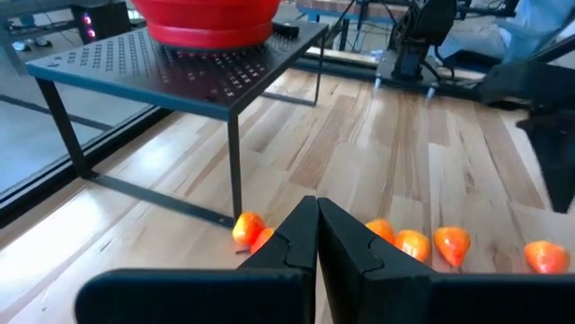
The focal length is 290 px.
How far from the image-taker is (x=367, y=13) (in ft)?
4.824

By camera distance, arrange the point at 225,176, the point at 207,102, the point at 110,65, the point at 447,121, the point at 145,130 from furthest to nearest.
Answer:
the point at 447,121
the point at 145,130
the point at 225,176
the point at 110,65
the point at 207,102

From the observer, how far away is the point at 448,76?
0.618m

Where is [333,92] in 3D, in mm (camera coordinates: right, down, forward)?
(89, -144, 583)

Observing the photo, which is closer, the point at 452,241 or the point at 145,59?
the point at 452,241

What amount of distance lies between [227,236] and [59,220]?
0.174m

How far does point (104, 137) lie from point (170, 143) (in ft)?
0.268

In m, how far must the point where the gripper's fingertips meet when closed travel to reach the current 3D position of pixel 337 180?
0.265

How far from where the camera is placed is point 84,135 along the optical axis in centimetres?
185.0

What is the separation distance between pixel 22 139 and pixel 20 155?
17.6cm

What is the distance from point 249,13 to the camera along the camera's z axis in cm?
28.2

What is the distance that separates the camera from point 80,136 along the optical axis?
72.02 inches

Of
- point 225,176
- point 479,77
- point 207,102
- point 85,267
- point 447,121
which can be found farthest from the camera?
point 479,77

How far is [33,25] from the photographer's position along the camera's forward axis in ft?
9.385

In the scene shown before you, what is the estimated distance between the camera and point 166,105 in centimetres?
23.7

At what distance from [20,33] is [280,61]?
359.5 centimetres

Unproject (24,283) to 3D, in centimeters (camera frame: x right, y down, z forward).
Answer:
(-22.2, 10.0, 24.2)

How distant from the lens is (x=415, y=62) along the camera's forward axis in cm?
58.9

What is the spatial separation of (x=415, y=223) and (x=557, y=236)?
0.154 meters

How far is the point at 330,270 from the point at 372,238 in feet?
0.055

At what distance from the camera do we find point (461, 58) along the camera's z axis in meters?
1.839

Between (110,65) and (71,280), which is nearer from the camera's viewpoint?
(71,280)

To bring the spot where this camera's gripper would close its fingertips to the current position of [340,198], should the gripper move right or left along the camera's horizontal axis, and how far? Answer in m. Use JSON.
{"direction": "right", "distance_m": 0.050}

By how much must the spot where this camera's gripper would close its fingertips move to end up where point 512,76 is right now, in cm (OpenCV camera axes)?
(15.9, -8.6, 10.9)

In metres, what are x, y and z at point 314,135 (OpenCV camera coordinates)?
(0.039, -0.044, 0.452)

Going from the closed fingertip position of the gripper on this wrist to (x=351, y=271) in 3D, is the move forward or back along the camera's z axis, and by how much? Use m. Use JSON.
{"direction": "back", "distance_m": 0.045}

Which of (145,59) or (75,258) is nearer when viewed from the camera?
(75,258)
